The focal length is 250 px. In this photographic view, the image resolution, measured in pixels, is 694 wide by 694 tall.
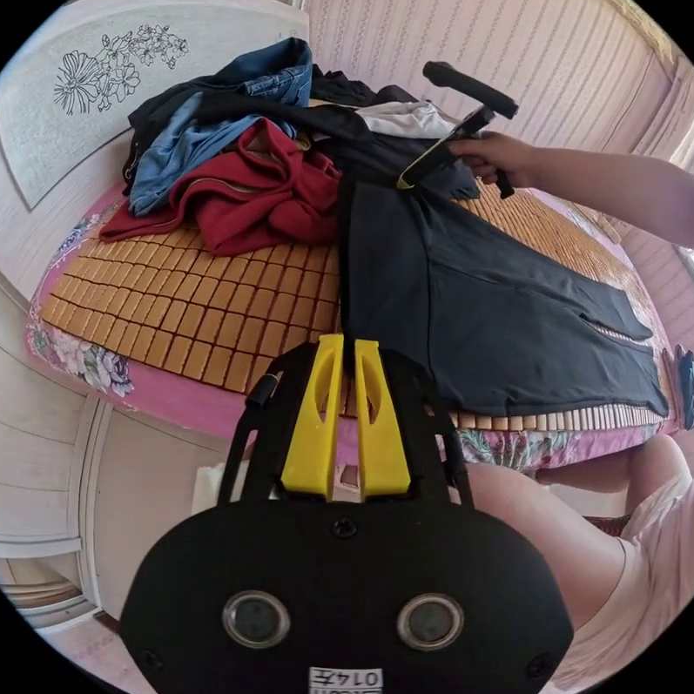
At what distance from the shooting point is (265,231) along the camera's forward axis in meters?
0.291

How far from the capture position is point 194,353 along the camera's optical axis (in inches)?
8.75

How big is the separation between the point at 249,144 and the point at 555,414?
59.0 cm

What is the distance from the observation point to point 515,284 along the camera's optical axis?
33.9 cm

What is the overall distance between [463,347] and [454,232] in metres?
0.223

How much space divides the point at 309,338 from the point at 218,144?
1.032 feet

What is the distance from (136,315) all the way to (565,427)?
1.911 ft

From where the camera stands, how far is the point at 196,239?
0.280 metres

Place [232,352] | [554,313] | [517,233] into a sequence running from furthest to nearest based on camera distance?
1. [517,233]
2. [554,313]
3. [232,352]

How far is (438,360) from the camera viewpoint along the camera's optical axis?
0.255m

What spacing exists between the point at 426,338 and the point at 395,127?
17.36 inches

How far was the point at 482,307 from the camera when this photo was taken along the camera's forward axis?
0.301 meters

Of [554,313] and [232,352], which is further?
[554,313]

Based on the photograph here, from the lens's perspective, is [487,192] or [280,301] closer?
[280,301]

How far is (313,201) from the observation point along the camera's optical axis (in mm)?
318

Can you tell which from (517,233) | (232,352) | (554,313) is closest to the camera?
(232,352)

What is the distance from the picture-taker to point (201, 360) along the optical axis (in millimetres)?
221

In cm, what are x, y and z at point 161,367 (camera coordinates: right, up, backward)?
(-19.0, -2.3, -21.0)

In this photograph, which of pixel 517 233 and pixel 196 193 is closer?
pixel 196 193

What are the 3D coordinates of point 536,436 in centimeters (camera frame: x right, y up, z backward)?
(24.6, -12.0, -25.1)

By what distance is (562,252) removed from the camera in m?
0.469

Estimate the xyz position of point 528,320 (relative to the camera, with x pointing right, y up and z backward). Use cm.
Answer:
(27.6, 3.7, -31.2)

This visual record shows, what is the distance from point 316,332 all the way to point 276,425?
183 mm
